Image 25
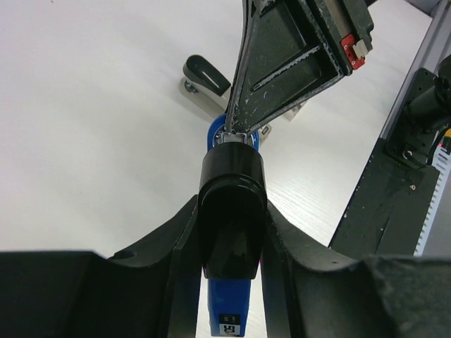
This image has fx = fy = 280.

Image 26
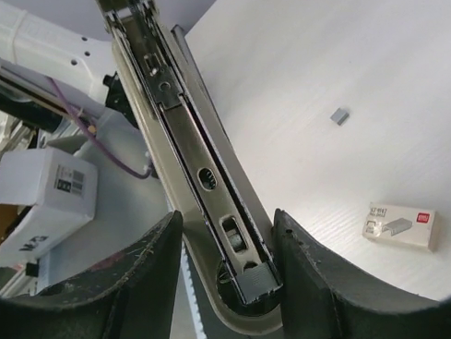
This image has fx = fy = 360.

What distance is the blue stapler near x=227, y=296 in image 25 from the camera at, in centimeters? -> It's roughly 14.8 centimetres from the lens.
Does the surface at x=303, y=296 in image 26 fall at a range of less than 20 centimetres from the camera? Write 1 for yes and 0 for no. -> 1
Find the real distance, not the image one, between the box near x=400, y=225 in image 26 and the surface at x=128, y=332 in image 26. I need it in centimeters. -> 26.3 centimetres
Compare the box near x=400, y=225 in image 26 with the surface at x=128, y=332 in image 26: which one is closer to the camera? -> The surface at x=128, y=332 in image 26 is closer to the camera.
